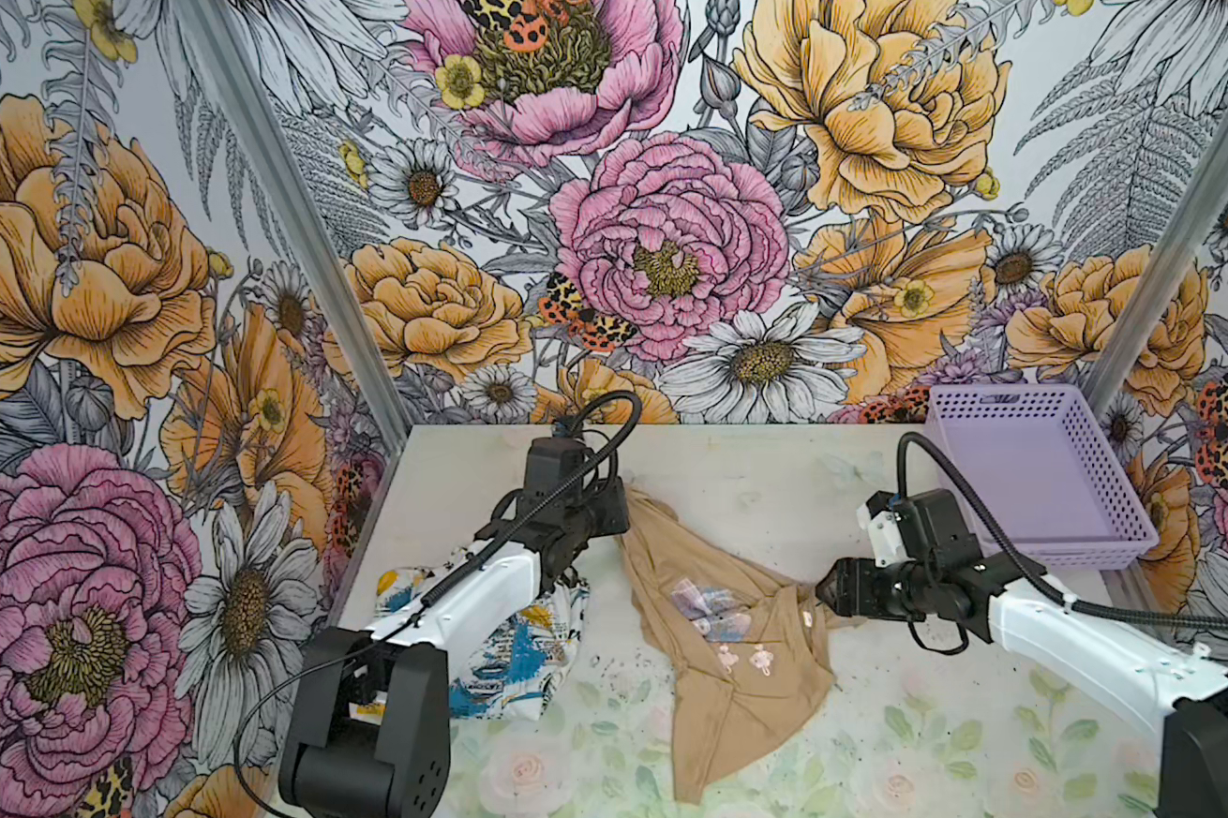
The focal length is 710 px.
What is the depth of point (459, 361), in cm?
117.1
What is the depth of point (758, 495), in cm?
115.0
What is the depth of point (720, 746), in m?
0.88
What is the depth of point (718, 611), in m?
0.99
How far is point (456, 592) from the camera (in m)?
0.57
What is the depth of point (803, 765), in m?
0.87
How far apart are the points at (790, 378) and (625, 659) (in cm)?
54.2
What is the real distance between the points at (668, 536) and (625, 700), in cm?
22.5
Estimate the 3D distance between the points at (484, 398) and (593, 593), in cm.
43.6
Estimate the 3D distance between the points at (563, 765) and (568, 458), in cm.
39.8
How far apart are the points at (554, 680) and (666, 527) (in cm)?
25.0
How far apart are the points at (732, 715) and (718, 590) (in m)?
0.18
